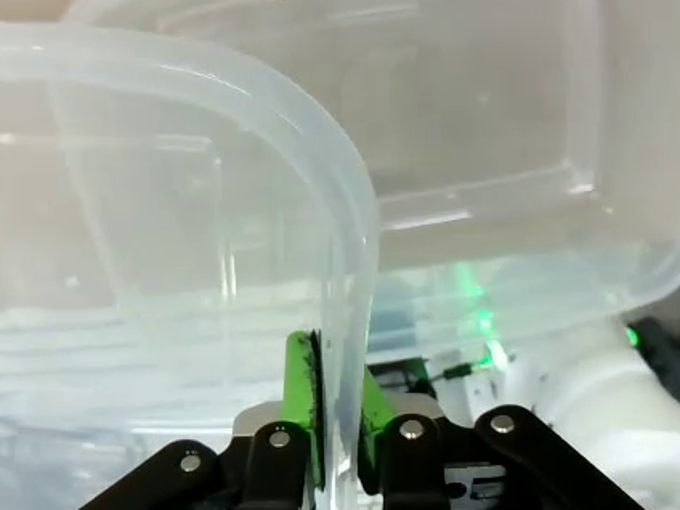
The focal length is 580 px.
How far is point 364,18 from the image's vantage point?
1.033ft

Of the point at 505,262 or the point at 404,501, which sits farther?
the point at 505,262

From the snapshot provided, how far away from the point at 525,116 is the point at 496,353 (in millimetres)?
253

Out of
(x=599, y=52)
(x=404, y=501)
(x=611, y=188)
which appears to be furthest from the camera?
(x=611, y=188)

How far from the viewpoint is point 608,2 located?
0.320 m

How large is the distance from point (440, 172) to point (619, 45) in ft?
0.490

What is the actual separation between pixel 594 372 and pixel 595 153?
17.4 centimetres

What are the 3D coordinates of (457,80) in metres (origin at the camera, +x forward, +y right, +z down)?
(0.338, 0.072, -0.105)

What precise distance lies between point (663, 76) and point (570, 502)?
358 mm

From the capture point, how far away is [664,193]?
39.0 cm

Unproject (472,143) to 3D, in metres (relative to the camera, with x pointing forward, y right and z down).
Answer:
(0.359, 0.084, -0.070)

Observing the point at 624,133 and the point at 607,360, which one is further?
the point at 607,360

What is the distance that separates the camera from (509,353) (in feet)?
1.663

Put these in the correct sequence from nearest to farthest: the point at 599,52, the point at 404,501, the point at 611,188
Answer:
the point at 404,501
the point at 599,52
the point at 611,188

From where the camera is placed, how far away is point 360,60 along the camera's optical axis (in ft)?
1.071

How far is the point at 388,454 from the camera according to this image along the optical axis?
10.2 cm

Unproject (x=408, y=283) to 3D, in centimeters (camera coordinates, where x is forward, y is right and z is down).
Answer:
(39.6, 4.7, 1.9)

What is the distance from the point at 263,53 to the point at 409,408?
0.841ft

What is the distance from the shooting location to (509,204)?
0.382m

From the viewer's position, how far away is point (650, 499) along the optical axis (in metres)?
0.334

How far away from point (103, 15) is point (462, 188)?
0.812 feet

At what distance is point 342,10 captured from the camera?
31.2 cm

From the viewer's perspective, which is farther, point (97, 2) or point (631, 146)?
point (631, 146)
